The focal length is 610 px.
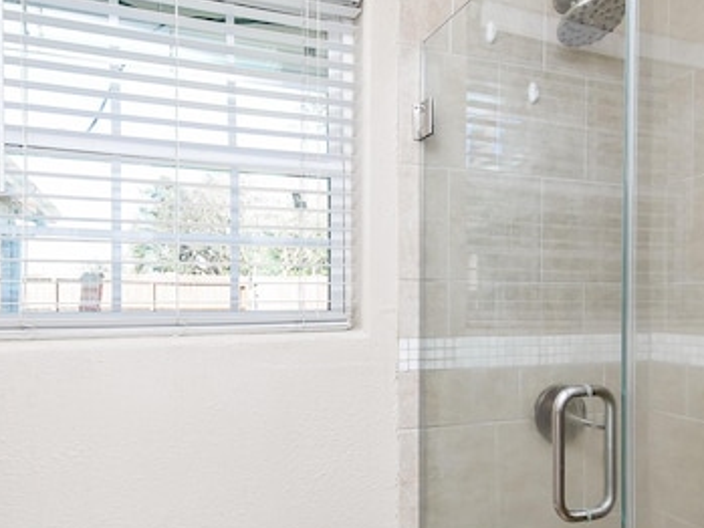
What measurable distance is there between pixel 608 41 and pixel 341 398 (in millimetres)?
961

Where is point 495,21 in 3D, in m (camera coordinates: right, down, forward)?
(0.33, -0.54, 1.42)

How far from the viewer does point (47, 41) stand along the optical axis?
137 centimetres

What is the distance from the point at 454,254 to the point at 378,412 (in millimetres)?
444

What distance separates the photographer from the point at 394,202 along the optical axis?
1579 millimetres

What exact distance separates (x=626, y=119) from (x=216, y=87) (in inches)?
35.9

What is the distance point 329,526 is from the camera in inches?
57.9

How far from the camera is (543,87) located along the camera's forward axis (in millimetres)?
1273

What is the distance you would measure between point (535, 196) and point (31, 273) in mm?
1096

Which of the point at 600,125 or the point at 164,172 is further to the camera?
the point at 164,172

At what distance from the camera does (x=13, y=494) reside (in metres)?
1.24

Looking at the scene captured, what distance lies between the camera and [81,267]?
1.37m

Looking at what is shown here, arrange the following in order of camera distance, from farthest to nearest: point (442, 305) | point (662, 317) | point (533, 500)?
1. point (442, 305)
2. point (533, 500)
3. point (662, 317)

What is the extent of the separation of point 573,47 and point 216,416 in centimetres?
108

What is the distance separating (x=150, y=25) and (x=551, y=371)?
3.89 ft

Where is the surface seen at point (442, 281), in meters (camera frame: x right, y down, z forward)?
(0.23, 0.05, 1.53)

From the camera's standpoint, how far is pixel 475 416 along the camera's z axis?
4.72 ft

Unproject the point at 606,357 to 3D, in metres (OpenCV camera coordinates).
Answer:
(0.47, 0.18, 1.11)

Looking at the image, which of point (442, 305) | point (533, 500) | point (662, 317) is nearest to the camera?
point (662, 317)

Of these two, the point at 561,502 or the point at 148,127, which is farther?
the point at 148,127

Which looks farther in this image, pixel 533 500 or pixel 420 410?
pixel 420 410

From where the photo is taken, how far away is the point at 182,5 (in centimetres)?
148

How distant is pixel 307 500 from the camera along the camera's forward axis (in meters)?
1.45
